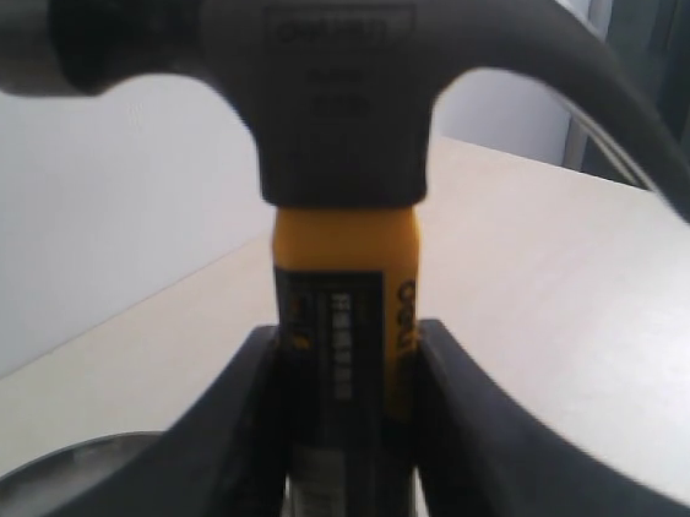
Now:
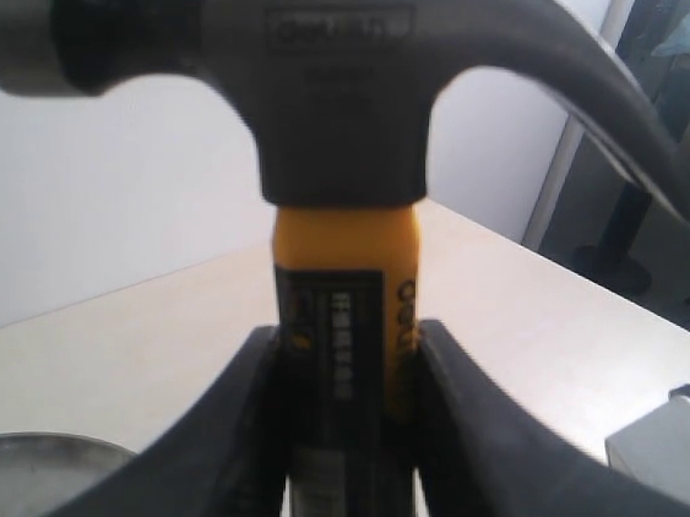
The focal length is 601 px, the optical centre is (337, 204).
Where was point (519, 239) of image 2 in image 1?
[558, 159]
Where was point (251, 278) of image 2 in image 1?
hidden
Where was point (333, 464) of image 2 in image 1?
moved
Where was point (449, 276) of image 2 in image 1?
[486, 211]
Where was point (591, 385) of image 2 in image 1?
[649, 291]
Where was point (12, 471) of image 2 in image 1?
[93, 475]
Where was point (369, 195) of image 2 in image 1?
moved
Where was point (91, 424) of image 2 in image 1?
[159, 419]
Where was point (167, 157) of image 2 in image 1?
[179, 151]
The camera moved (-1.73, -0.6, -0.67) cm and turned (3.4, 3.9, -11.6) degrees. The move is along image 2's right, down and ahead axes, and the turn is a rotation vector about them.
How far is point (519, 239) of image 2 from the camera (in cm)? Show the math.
Match in image 1: (558, 159)
Lens distortion: small
With the camera's turn undone = (558, 159) rotated by (-3.4, -3.9, 11.6) degrees = (514, 235)
Parallax in x = 514 − 519 = -5 px, too small to triangulate
Depth by eye ≈ 137.2 cm
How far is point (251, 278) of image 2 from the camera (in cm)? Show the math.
Match in image 1: hidden, so can't triangulate
Depth by eye ≈ 67.8 cm
